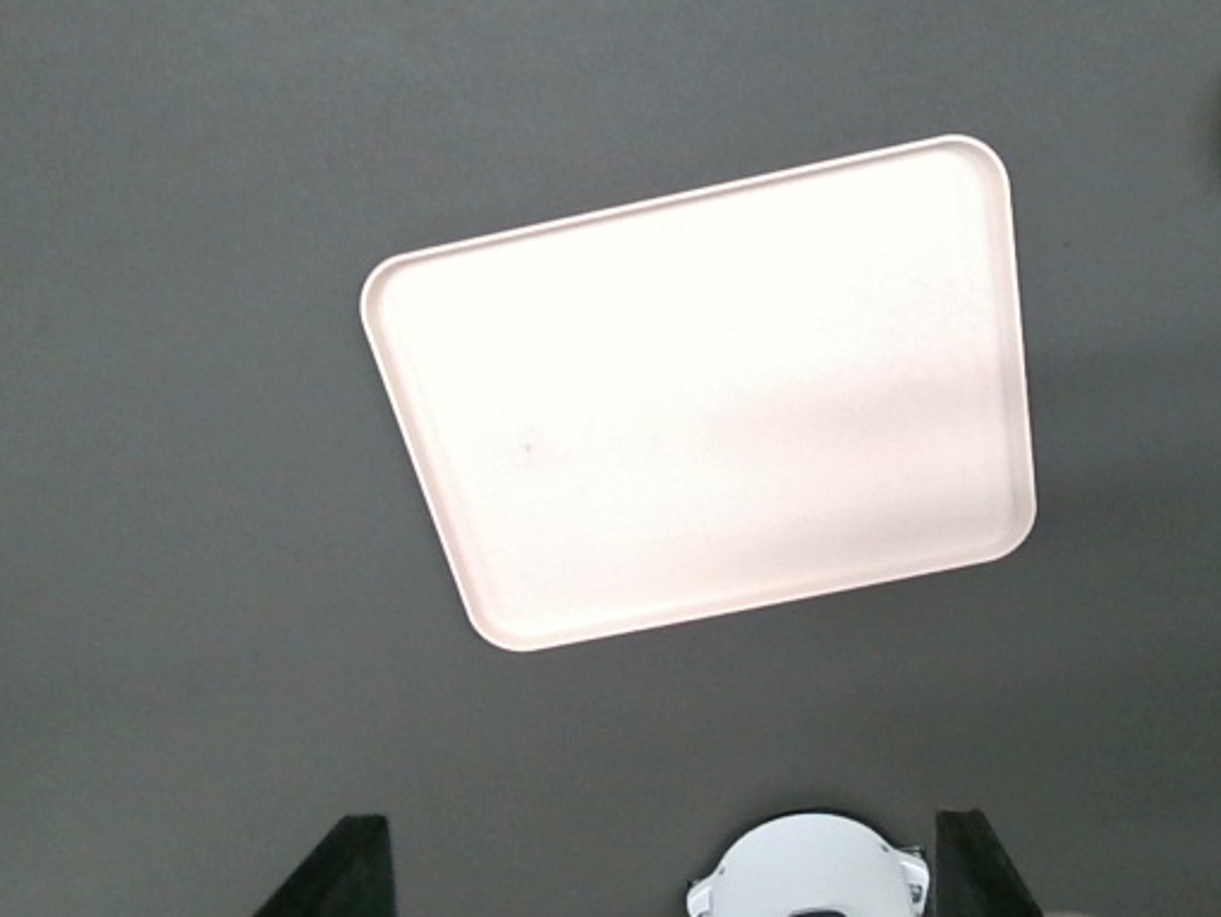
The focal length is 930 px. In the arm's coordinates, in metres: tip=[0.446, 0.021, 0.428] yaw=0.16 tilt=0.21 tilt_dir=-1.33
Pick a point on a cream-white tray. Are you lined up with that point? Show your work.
Cream-white tray: at (705, 398)
Where the gripper would land: (686, 345)
Gap right in the picture ≈ 0.010 m
Gap up in the picture ≈ -0.033 m
Picture right, in the arm's axes = (cos(yaw), sin(yaw)) = (cos(0.16), sin(0.16)) = (0.987, 0.159)
Picture up, in the arm's axes = (-sin(yaw), cos(yaw)) = (-0.159, 0.987)
Move = gap right × picture right + gap up × picture up = 0.010 × (0.987, 0.159) + (-0.033) × (-0.159, 0.987) = (0.015, -0.031) m
Goal = tip + move = (0.446, 0.021) + (0.015, -0.031) = (0.461, -0.010) m
Distance to move = √(0.015² + (-0.031)²) = 0.034 m
Lined up (within 0.02 m)? 0.034 ≥ 0.02, so no
